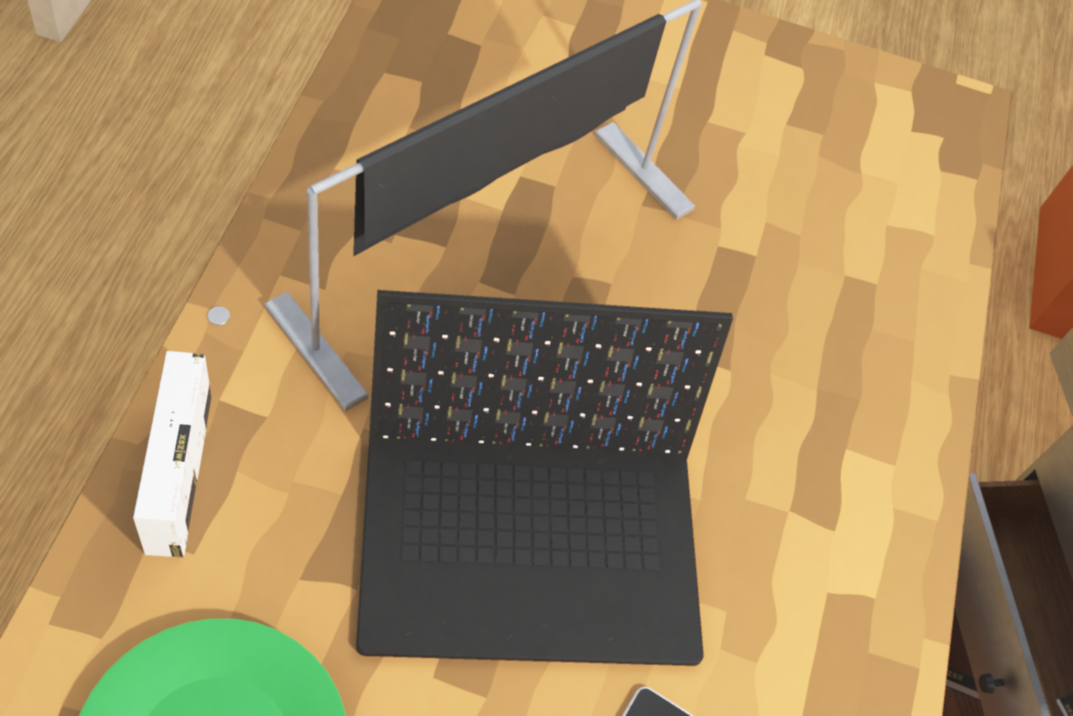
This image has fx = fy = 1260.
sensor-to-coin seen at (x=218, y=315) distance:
4.6 feet.
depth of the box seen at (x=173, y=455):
3.9 feet.
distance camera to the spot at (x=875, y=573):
4.4 feet.
